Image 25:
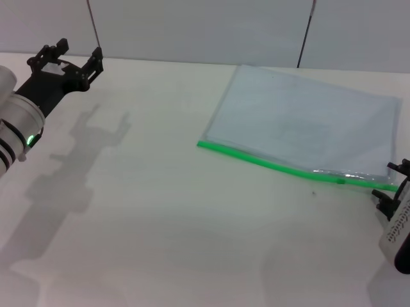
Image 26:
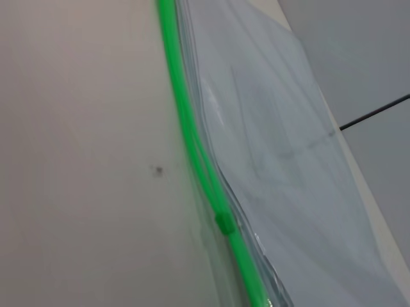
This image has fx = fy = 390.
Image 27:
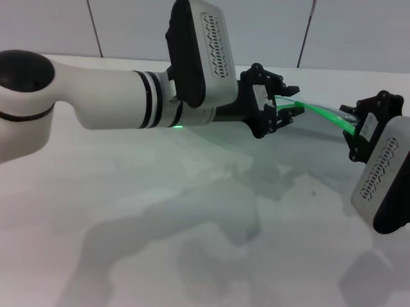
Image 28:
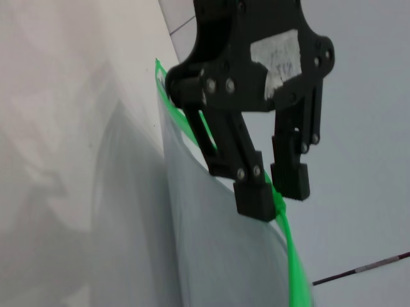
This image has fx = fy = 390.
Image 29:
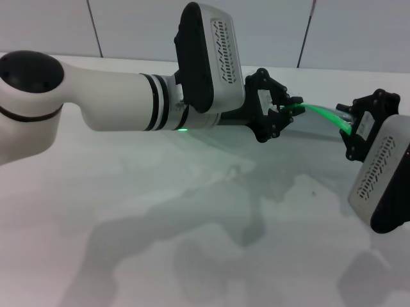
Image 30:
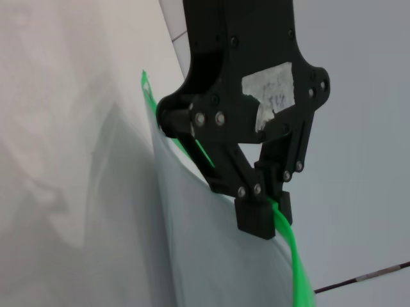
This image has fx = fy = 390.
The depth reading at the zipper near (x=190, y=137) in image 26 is 244 millimeters.
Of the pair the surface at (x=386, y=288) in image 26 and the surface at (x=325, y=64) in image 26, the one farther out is the surface at (x=325, y=64) in image 26.
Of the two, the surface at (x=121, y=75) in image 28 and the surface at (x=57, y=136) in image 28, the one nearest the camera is the surface at (x=57, y=136) in image 28.
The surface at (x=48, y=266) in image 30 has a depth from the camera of 263 millimeters.
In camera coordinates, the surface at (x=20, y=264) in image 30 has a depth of 248 millimeters.
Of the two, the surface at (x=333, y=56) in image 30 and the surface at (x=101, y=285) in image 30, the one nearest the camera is the surface at (x=101, y=285) in image 30.
